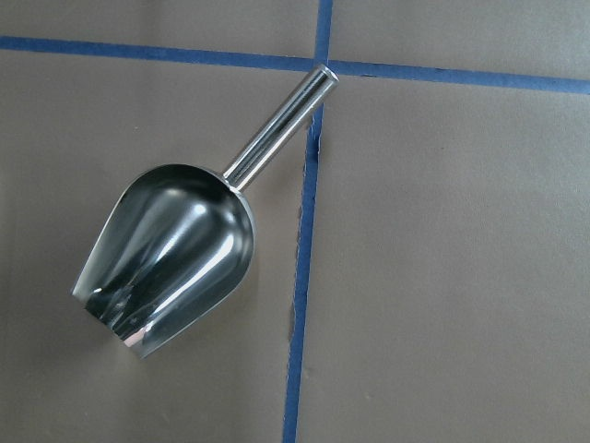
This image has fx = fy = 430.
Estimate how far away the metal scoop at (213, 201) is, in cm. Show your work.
True span ≈ 23.3 cm
Endpoints: (105, 324), (329, 70)
Span in pixels = √((329 - 105)² + (324 - 70)²) = 339 px
Distance from the camera = focal length · true span / span in pixels = 430 · 23.3 / 339 = 29.6 cm
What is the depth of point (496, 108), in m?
0.318
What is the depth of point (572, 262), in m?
0.319
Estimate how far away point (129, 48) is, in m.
0.319
